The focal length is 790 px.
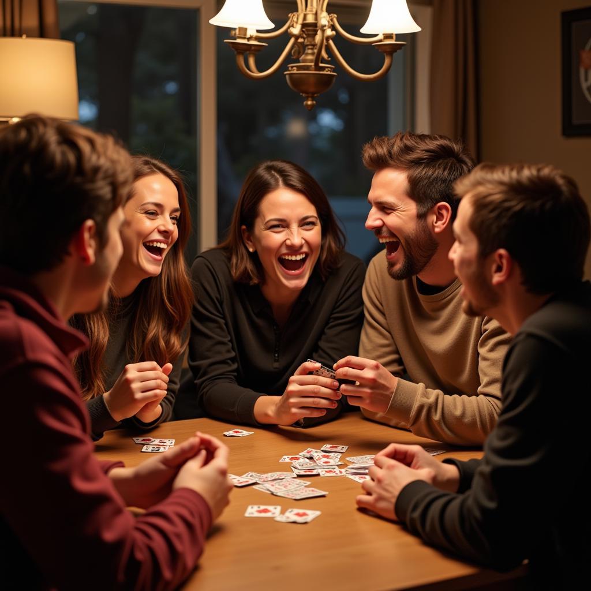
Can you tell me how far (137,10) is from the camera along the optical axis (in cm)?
508

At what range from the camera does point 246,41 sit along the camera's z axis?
2299mm

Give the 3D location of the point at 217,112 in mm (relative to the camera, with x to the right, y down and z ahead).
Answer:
(-531, -1249, 5398)

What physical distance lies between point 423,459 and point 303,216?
4.09ft

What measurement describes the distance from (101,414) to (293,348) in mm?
826

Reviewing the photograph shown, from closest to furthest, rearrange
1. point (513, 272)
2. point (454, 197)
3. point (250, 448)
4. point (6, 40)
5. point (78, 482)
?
point (78, 482) < point (513, 272) < point (250, 448) < point (454, 197) < point (6, 40)

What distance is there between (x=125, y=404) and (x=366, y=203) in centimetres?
412

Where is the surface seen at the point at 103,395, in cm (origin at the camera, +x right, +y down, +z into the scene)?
(-53, 28, 219)

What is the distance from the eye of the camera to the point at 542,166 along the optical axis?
150 centimetres

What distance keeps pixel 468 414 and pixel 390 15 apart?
1199 millimetres

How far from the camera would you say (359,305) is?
2.81 meters

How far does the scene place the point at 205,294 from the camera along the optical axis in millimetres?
2729

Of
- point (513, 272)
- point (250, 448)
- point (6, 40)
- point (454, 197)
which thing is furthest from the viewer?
point (6, 40)

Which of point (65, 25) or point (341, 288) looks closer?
point (341, 288)

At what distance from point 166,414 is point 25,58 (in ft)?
7.04

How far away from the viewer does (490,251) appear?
147 centimetres

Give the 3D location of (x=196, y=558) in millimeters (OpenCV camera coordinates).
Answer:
(-174, 463, 1386)

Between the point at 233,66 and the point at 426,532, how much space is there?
4360 mm

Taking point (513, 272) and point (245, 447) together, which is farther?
point (245, 447)

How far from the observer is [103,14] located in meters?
5.00

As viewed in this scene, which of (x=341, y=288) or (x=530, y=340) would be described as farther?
(x=341, y=288)

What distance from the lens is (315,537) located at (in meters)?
1.55

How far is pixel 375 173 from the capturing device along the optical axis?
2.69 metres
